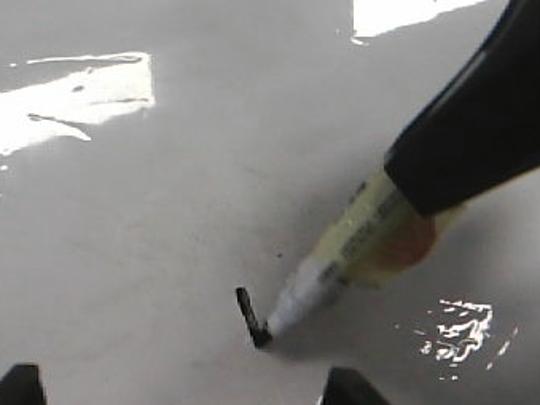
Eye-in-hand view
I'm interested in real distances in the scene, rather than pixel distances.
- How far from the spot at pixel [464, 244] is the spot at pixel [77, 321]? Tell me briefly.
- About 16.8 cm apart.
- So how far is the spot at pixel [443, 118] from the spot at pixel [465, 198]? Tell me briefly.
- Around 2.4 cm, point to point.
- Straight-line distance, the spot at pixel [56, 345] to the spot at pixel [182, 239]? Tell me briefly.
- About 5.9 cm apart.
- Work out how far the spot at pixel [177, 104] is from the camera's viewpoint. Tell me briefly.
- 29.6 cm or so.
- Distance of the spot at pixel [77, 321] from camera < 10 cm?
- No.
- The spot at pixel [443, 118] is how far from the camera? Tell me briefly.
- 23.2 cm, roughly.
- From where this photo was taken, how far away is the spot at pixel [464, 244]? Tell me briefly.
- It's roughly 33.4 cm from the lens.
